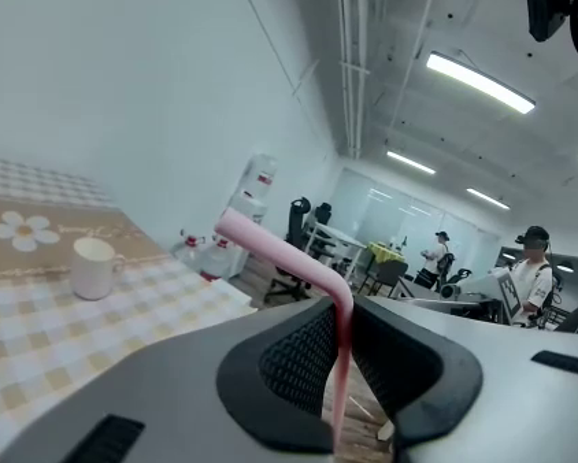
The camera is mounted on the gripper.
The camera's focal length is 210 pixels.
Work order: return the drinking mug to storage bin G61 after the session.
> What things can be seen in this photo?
Gripper, pink straw, mug, tablecloth, water bottles, chairs, tables, people, ceiling lights
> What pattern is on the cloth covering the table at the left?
Checks, with a flower on a tan band
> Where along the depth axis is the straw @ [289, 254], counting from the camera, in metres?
0.08
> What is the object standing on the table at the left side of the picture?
It is a white mug.
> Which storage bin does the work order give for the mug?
The work order gives storage bin G61.
